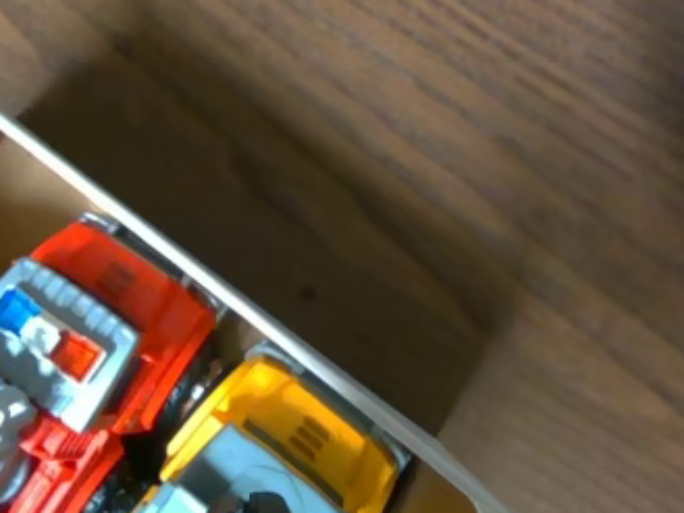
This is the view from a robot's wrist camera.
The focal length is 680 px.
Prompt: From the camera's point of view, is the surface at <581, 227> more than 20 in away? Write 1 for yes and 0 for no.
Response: 0

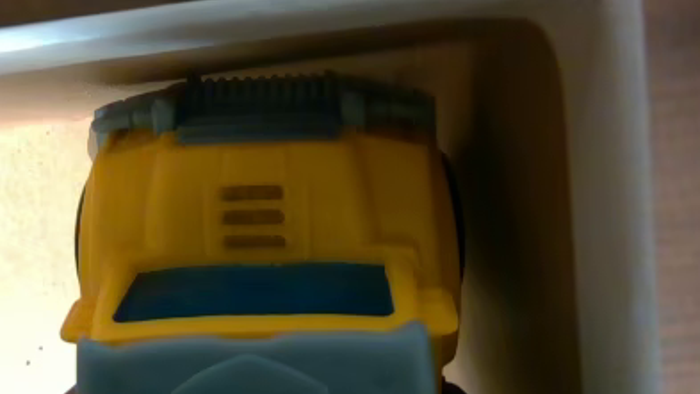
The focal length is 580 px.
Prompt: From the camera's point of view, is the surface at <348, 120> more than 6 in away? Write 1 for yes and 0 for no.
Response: 0

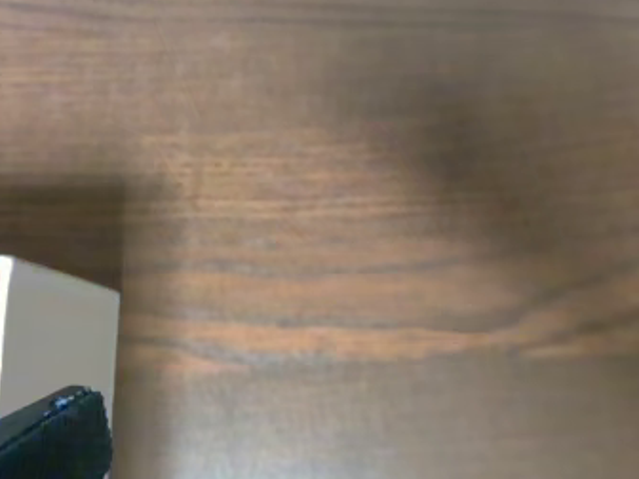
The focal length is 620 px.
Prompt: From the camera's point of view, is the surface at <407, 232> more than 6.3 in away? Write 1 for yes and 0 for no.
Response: 1

